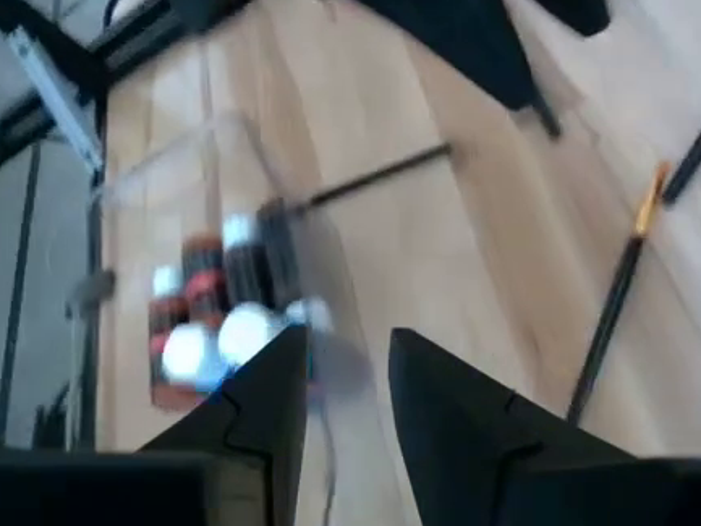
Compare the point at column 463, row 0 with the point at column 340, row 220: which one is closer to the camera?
point at column 463, row 0
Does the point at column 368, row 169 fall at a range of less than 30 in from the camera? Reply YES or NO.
YES.
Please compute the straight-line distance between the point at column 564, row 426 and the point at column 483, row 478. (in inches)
0.5
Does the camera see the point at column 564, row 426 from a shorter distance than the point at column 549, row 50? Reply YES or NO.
YES.
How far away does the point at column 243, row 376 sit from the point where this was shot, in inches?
3.1
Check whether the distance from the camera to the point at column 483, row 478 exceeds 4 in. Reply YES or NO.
NO.
